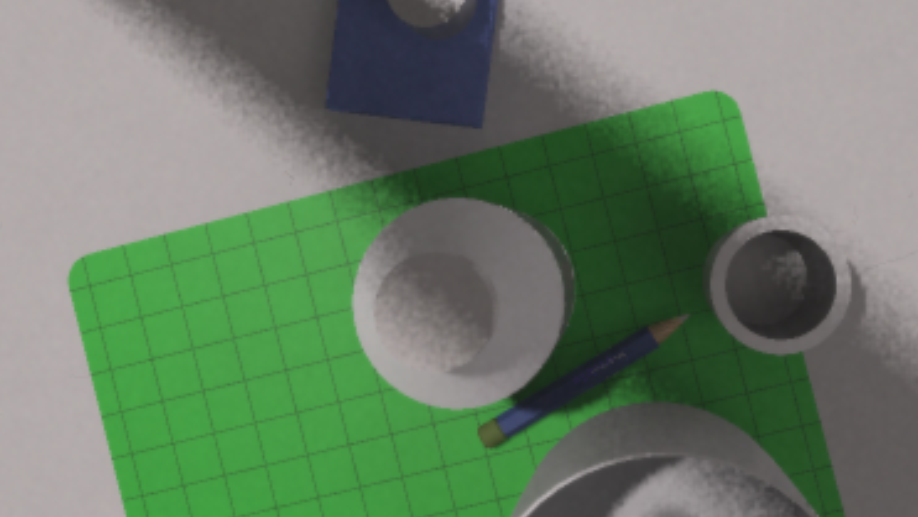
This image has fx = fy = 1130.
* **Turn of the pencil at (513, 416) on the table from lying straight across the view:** 32°
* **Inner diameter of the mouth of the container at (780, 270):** 0.03 meters
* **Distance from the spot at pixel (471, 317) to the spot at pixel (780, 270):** 0.16 meters
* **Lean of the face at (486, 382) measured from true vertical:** 33°
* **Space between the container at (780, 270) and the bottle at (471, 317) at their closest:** 0.04 meters
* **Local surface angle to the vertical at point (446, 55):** 90°
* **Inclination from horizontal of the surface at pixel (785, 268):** 1°
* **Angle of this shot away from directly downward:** 8°
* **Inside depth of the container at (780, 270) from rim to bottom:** 0.05 meters
